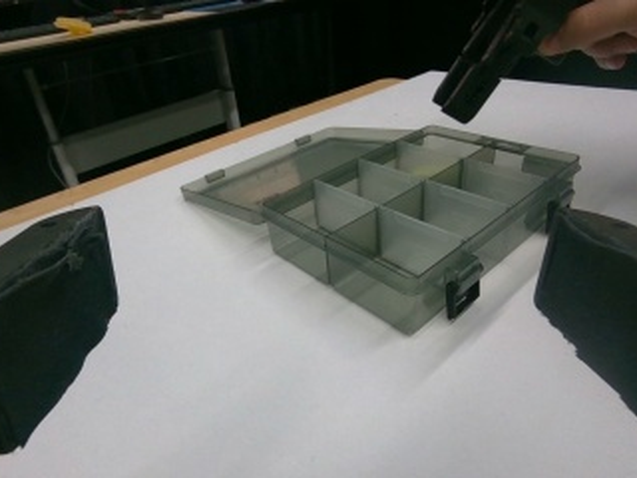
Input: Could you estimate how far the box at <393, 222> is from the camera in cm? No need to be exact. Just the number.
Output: 28
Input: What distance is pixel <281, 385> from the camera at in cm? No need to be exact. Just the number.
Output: 22
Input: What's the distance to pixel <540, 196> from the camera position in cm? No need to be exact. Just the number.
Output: 29
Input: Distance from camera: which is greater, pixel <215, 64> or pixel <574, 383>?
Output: pixel <215, 64>
